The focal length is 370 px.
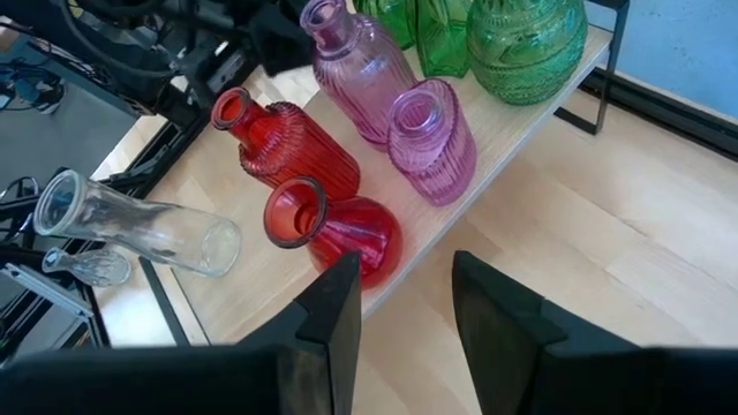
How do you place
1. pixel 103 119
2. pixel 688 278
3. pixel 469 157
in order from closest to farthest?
pixel 469 157, pixel 688 278, pixel 103 119

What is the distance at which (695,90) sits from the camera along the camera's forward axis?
37.6 centimetres

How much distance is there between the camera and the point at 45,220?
24.5 cm

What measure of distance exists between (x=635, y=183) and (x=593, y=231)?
61mm

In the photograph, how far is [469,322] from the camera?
0.088 m

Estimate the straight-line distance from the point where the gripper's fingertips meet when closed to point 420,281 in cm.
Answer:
32.7

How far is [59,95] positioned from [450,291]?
3387 millimetres

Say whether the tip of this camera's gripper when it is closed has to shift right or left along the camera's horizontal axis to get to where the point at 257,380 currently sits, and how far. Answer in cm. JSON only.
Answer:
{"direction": "left", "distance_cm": 2.1}

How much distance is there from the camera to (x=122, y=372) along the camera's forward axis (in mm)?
35

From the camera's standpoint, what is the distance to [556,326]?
0.205 feet

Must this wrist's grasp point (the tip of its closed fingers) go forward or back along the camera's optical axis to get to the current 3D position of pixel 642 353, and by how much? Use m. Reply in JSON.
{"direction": "back", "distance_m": 0.070}

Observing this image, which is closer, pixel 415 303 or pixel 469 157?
pixel 469 157

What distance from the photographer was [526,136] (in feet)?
0.903

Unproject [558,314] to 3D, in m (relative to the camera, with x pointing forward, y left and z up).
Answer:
(0.067, -0.035, -0.020)

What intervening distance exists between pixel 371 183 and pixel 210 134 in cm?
45.7

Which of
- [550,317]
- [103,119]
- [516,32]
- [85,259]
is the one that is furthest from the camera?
[103,119]

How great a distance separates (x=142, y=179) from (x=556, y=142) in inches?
26.12

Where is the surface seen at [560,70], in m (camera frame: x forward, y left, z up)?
(0.239, -0.125, 0.086)

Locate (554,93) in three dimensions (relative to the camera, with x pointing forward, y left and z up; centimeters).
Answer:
(26.7, -13.5, 8.0)

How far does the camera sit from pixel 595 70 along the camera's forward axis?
389mm

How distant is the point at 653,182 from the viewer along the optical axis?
1.165 ft

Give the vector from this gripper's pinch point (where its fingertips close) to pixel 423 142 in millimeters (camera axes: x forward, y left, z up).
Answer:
(116, -24, 56)

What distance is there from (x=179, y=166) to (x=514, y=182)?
1.852 feet

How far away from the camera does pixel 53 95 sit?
8.762ft

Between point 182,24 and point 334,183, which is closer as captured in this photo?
point 334,183

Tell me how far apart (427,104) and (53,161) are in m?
3.031

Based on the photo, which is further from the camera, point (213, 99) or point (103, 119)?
point (103, 119)
